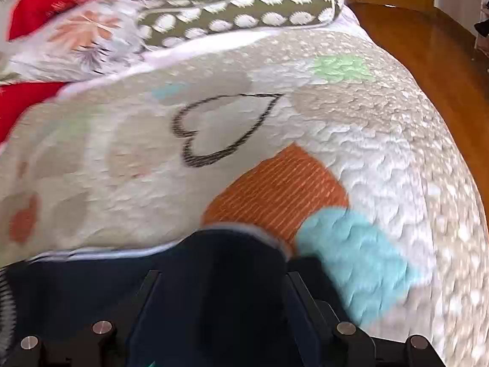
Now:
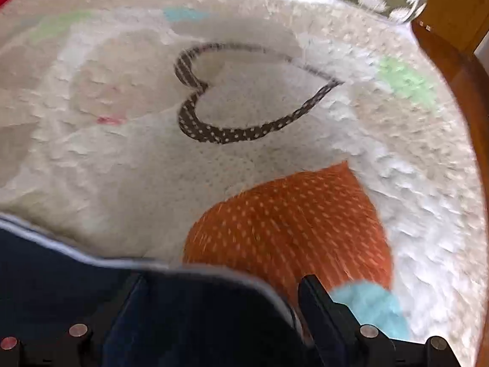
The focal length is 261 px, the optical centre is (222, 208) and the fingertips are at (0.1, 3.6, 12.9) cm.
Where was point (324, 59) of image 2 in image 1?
[270, 82]
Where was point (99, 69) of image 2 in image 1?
[121, 146]
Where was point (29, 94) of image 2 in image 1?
[74, 175]
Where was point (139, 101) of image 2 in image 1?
[154, 158]
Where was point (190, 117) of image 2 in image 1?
[189, 155]
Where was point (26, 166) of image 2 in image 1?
[88, 219]
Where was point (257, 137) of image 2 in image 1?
[232, 152]
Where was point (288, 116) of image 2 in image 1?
[250, 131]
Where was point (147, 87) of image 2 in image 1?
[156, 147]
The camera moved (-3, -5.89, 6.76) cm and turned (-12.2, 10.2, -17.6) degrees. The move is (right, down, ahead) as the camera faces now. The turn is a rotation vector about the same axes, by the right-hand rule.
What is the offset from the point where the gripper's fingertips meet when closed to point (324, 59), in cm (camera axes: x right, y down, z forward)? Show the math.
Match in image 1: (270, 82)
Lens distortion: too large to triangulate
Depth by eye ≈ 19.1 cm
Right of the camera ≈ 9.1 cm
Down from the camera ≈ -13.2 cm
From the fingertips = (right, down, depth) - fingertips = (9.1, -13.2, 19.1) - (0.1, 3.6, 12.9) = (9.0, -16.8, 6.2) cm
Between the fingers? no
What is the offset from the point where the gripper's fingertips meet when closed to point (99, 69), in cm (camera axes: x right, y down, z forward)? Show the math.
Match in image 1: (121, 146)
Lens distortion: too large to triangulate
Depth by eye ≈ 18.4 cm
Right of the camera ≈ -10.6 cm
Down from the camera ≈ -12.0 cm
From the fingertips = (right, down, depth) - fingertips = (-10.6, -12.0, 18.4) - (0.1, 3.6, 12.9) = (-10.7, -15.6, 5.5) cm
Between the fingers? no
